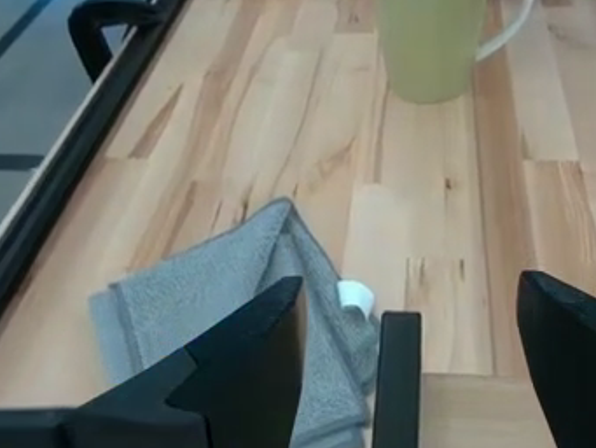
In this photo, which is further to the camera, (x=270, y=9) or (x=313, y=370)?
(x=270, y=9)

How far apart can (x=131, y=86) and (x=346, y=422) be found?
1.298 feet

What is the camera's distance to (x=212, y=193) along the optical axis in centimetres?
45.7

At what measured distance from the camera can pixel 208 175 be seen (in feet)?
1.54

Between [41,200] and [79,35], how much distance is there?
0.775 feet

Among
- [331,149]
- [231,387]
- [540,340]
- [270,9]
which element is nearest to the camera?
[231,387]

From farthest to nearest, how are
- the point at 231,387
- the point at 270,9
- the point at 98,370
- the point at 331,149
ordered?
the point at 270,9 → the point at 331,149 → the point at 98,370 → the point at 231,387

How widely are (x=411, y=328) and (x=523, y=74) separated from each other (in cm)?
42.0

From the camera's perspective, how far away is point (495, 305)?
1.162ft

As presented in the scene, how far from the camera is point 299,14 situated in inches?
24.34

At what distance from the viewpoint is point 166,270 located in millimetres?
387

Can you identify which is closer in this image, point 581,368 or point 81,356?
point 581,368

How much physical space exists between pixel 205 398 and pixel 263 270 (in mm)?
313

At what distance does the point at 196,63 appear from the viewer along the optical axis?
58.0cm

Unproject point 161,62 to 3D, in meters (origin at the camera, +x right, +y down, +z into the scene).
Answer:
(-0.138, -0.166, 0.590)

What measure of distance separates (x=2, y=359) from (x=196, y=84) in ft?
0.97

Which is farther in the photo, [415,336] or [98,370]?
[98,370]

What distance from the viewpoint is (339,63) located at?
549mm

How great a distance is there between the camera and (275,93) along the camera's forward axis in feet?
1.75

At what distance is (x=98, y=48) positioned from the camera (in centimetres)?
62.7

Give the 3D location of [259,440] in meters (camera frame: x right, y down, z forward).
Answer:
(-0.005, 0.029, 0.077)

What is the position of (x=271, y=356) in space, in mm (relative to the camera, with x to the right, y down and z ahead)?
(-3, 18, 81)

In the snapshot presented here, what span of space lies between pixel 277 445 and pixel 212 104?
18.77 inches
